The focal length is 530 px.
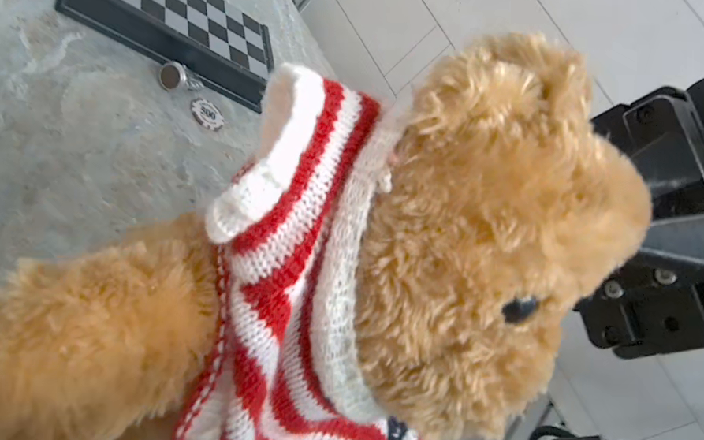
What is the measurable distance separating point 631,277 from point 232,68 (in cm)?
49.7

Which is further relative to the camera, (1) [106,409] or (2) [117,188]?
(2) [117,188]

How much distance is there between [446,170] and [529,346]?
50mm

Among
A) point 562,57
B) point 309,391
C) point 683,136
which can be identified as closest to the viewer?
point 309,391

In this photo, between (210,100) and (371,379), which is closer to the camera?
(371,379)

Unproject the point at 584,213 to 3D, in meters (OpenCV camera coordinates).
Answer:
(0.063, -0.002, 0.146)

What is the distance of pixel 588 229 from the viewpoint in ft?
0.484

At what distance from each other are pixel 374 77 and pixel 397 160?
82.3 cm

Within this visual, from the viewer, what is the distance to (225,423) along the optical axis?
0.129 meters

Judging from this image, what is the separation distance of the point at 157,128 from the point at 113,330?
1.446 ft

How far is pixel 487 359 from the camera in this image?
0.456 feet

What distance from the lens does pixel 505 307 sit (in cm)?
13.9

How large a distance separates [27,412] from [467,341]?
0.099 meters

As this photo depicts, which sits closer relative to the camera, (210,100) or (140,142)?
(140,142)

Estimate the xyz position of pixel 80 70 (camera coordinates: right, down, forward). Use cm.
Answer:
(-25.8, -13.2, 48.5)

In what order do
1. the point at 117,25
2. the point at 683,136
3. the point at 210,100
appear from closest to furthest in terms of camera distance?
1. the point at 683,136
2. the point at 117,25
3. the point at 210,100

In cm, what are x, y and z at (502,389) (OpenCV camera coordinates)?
(3.9, 4.2, 14.2)

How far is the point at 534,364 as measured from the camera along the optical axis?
0.479 feet

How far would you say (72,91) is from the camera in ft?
1.525

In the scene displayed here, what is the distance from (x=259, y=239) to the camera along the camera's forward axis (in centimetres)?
12.5

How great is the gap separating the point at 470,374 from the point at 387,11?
84.4cm

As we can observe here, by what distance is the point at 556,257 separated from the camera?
145 mm

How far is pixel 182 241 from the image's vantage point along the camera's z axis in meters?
0.132
